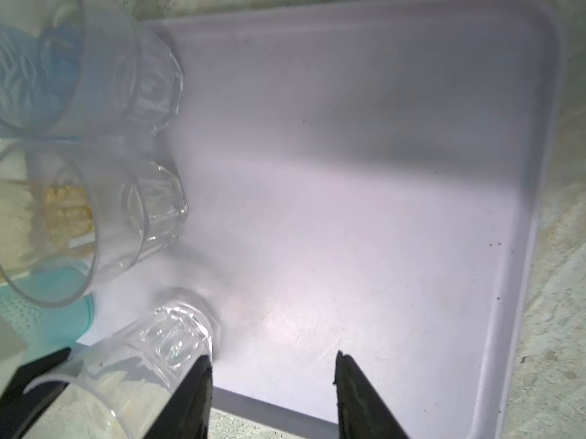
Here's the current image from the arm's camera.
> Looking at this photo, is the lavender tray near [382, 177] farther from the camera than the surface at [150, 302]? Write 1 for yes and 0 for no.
0
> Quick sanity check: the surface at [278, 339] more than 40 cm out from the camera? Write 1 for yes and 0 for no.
0
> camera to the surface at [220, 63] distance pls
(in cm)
19.6 cm
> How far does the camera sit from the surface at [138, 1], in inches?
8.1 in
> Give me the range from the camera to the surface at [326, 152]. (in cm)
19.0 cm
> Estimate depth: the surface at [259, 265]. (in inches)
8.3 in
